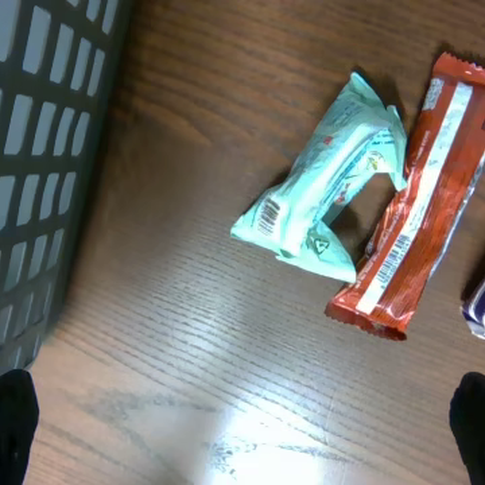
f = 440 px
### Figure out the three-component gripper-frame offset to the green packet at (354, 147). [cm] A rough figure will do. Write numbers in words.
Six centimetres right, one centimetre up and seventeen centimetres forward.

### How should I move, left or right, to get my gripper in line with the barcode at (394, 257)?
Right.

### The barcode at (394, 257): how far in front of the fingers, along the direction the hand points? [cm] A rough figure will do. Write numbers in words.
Sixteen centimetres.

